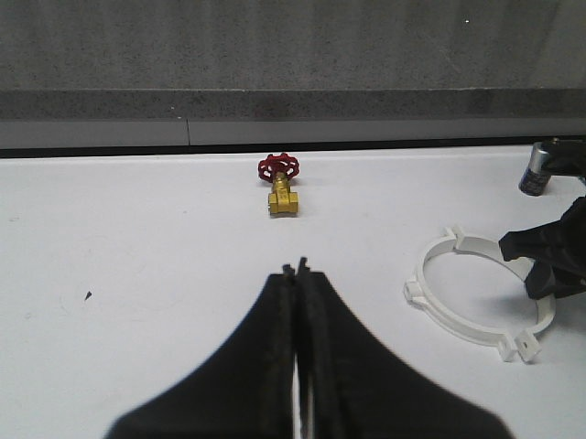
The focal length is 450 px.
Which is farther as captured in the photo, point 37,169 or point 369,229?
point 37,169

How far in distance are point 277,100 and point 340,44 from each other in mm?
186

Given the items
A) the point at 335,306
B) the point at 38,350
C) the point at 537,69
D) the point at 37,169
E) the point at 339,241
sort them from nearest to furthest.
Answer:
the point at 335,306
the point at 38,350
the point at 339,241
the point at 37,169
the point at 537,69

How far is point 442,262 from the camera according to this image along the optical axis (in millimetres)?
485

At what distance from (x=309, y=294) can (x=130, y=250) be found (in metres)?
0.410

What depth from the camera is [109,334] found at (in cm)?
40.0

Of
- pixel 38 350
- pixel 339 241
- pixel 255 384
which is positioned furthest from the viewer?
pixel 339 241

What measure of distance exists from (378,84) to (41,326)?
1.530 ft

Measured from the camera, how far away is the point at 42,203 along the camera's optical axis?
0.527 metres

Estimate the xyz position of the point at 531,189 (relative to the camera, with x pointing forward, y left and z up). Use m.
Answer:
(0.573, -0.301, 0.012)

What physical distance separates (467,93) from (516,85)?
0.235 ft

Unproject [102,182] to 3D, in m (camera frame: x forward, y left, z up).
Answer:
(0.561, 0.238, 0.021)

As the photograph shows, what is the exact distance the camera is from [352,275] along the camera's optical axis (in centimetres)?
46.6

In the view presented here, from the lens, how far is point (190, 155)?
617 mm

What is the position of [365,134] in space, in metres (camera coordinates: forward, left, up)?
(0.637, -0.102, 0.091)

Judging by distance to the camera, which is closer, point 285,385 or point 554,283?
point 285,385

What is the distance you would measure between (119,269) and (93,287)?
0.029 meters

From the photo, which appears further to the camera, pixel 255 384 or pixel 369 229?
pixel 369 229

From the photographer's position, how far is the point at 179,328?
1.339 feet

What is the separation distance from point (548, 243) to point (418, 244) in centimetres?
14.8

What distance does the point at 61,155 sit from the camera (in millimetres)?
600

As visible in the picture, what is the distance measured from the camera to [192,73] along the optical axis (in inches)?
23.06

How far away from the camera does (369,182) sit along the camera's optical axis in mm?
588
